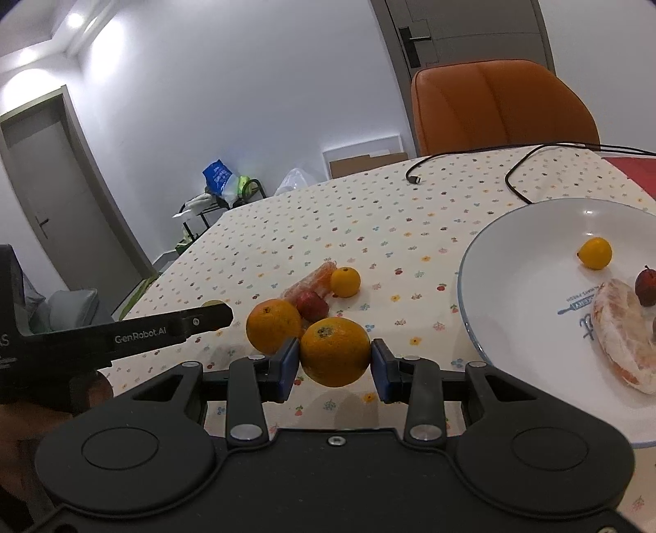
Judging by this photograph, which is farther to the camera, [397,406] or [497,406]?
[397,406]

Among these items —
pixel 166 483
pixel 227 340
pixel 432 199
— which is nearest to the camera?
pixel 166 483

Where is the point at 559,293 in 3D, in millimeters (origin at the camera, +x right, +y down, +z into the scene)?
(153, 15, 170)

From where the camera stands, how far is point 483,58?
1.131 metres

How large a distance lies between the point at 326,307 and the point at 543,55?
5.731ft

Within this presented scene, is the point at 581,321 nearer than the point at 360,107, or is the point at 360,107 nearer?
the point at 581,321

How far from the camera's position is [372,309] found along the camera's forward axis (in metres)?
0.232

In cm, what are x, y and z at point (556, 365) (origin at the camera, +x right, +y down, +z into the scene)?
(12.4, 5.3, 13.5)

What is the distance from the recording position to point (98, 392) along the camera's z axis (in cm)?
13.1

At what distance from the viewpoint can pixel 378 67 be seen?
1322 mm

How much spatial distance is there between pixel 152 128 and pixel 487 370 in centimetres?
244.3

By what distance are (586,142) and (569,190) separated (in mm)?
395

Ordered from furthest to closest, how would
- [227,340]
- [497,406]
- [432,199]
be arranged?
[432,199], [227,340], [497,406]

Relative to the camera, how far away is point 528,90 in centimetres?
49.2

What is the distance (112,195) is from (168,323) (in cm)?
277.4

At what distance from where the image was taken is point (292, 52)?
1343 millimetres

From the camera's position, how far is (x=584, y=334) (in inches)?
5.48

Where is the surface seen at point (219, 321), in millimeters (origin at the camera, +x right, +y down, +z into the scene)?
(-78, 33, 191)

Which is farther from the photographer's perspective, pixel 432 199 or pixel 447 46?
pixel 447 46

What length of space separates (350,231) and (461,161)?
0.734ft

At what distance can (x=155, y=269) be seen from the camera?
2.499 metres

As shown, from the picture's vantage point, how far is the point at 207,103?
63.10 inches

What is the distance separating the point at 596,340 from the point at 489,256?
94 millimetres
